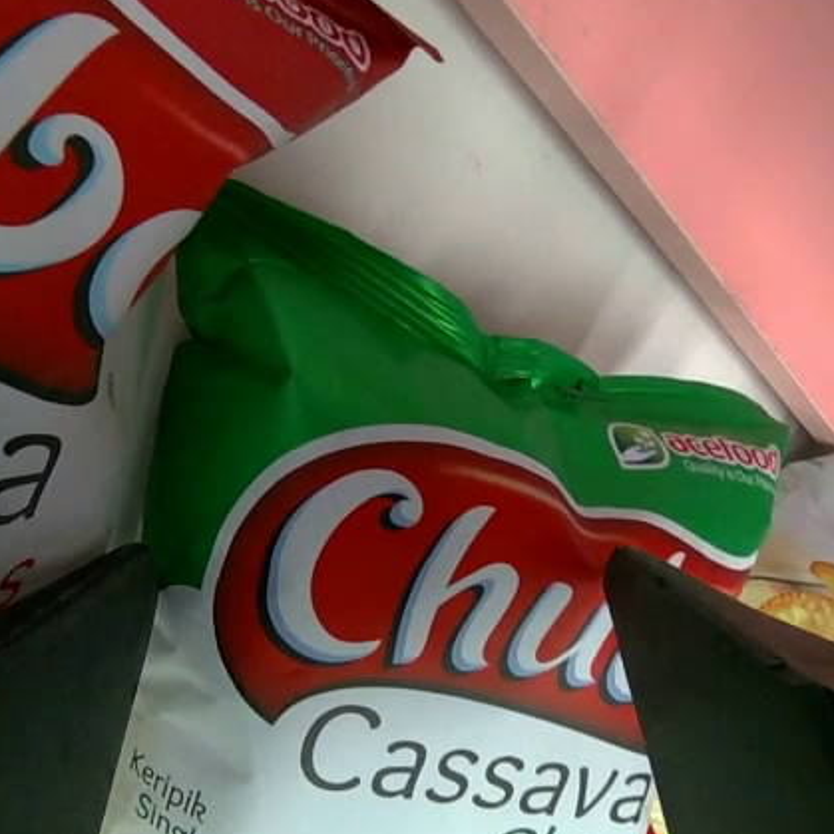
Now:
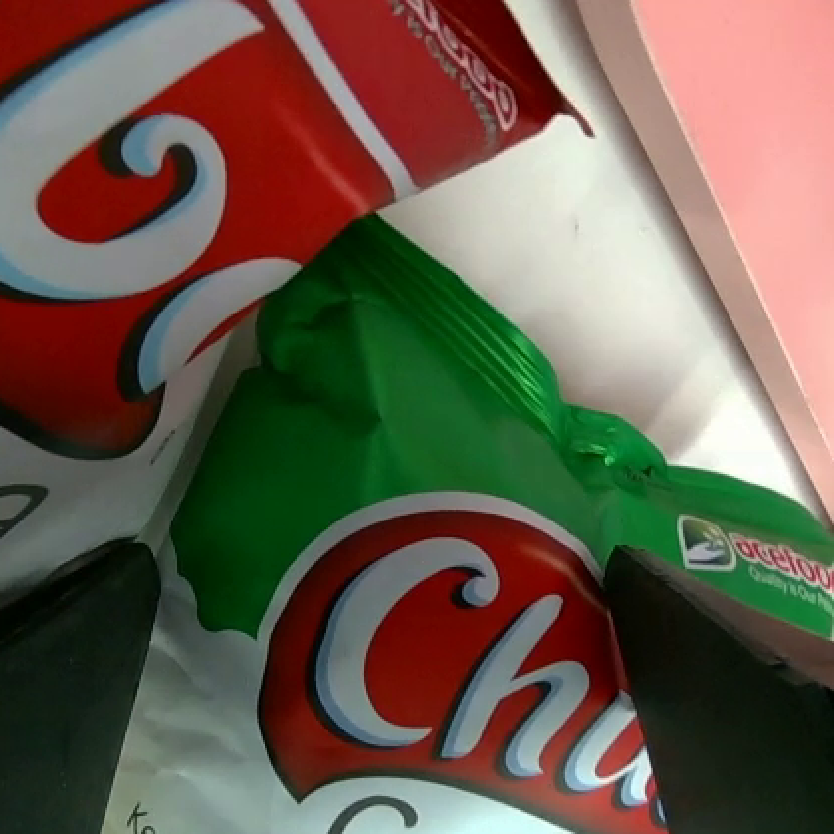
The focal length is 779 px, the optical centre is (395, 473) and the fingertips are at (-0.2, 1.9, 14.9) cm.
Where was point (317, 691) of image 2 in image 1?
[272, 623]
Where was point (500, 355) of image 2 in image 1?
[409, 298]
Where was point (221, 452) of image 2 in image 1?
[166, 428]
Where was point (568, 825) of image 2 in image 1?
[520, 708]
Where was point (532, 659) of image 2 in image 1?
[463, 566]
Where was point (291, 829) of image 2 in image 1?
[269, 747]
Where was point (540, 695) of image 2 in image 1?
[475, 597]
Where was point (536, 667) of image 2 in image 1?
[468, 573]
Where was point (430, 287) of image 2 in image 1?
[327, 245]
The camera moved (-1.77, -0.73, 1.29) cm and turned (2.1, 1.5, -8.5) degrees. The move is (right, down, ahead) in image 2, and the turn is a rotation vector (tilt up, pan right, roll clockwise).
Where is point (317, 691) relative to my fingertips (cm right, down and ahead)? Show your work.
Match in image 1: (272, 623)
Lens distortion: small
Without the rotation = (272, 623) rotated by (-2.1, -1.5, 8.5) degrees = (227, 632)
Shift in x = 227 - 317 = -90 px
Pixels from centre = 227 - 395 = -168 px
Depth = (focal length * move right - pixels from centre * move ahead) / shift = (779 * (-1.77) - (-168) * 1.29) / (-90) = (-1378.83 - (-216.72)) / (-90) = -1162.11 / (-90) = 12.9 cm
Right of the camera = (x - centre x) * depth / focal length = (317 - 395) * 12.9 / 779 = -1.3 cm
Down from the camera = (y - centre y) * depth / focal length = (691 - 473) * 12.9 / 779 = 3.6 cm
From the fingertips = (right, down, depth) - fingertips = (-1.3, 3.6, 12.9) - (-0.2, 1.9, 14.9) = (-1.1, 1.7, -2.0) cm
If I closed now, would that point be between the fingertips? maybe
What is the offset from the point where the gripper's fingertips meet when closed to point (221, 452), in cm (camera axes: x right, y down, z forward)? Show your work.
Match in image 1: (166, 428)
Lens distortion: small
Without the rotation = (166, 428) rotated by (-2.1, -1.5, 8.5) degrees = (151, 421)
Shift in x = 151 - 221 = -70 px
Pixels from centre = 151 - 395 = -244 px
Depth = (focal length * move right - pixels from centre * move ahead) / shift = (779 * (-1.77) - (-244) * 1.29) / (-70) = (-1378.83 - (-314.76)) / (-70) = -1064.07 / (-70) = 15.2 cm
Right of the camera = (x - centre x) * depth / focal length = (221 - 395) * 15.2 / 779 = -3.4 cm
Down from the camera = (y - centre y) * depth / focal length = (452 - 473) * 15.2 / 779 = -0.4 cm
From the fingertips = (right, down, depth) - fingertips = (-3.4, -0.4, 15.2) - (-0.2, 1.9, 14.9) = (-3.2, -2.3, 0.3) cm
If I closed now, would that point be between the fingertips? no
